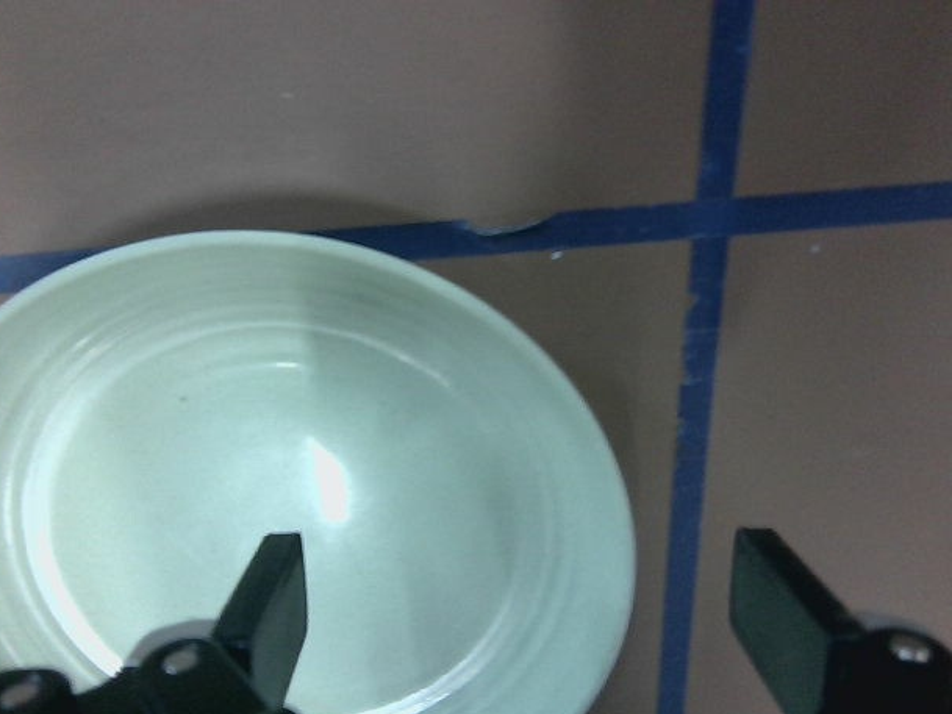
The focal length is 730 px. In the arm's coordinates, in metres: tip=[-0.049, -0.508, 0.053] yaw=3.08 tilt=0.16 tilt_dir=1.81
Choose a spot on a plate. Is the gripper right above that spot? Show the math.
Plate: pixel (186, 397)
Spot straight below the gripper: (501, 453)
Error right in the picture ~ -0.084 m
Error up in the picture ~ 0.018 m
Picture right, in the arm's axes = (cos(yaw), sin(yaw)) = (cos(3.08), sin(3.08)) = (-0.998, 0.062)
Picture up, in the arm's axes = (-sin(yaw), cos(yaw)) = (-0.062, -0.998)
Move = error right * picture right + error up * picture up = -0.084 * (-0.998, 0.062) + 0.018 * (-0.062, -0.998) = (0.083, -0.023) m
Goal = tip + move = (-0.049, -0.508) + (0.083, -0.023) = (0.034, -0.531) m
Length of the move = sqrt(0.083**2 + (-0.023)**2) = 0.086 m
Lined up (within 0.02 m)? 0.086 >= 0.02, so no
